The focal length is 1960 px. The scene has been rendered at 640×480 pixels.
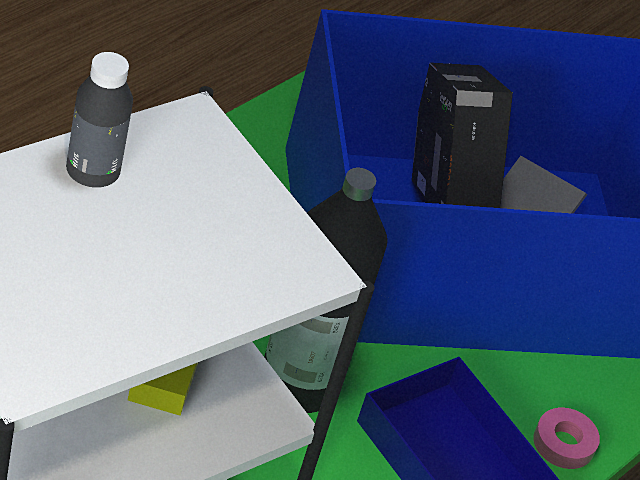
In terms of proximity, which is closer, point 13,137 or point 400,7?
point 13,137

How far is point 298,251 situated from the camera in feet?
5.45

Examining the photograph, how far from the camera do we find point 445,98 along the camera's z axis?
2.17m

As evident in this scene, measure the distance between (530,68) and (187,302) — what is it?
817 mm

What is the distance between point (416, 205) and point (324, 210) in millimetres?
135

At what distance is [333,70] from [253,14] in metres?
1.35

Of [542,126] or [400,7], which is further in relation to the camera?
[400,7]

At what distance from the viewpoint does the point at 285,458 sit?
2.03 metres

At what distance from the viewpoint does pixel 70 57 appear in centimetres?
328.7

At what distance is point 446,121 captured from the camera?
215.7 centimetres

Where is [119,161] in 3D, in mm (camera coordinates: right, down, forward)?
(-170, -67, 1659)

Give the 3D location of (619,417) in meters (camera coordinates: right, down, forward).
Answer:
(0.331, 0.196, 2.165)

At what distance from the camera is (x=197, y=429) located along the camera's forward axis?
1.76 m

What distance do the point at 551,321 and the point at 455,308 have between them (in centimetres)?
11.4

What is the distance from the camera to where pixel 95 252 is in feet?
5.30

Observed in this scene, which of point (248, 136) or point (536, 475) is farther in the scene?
point (248, 136)

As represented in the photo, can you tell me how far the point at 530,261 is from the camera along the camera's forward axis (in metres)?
2.09

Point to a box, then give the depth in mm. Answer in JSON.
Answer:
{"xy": [461, 136], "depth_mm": 2122}
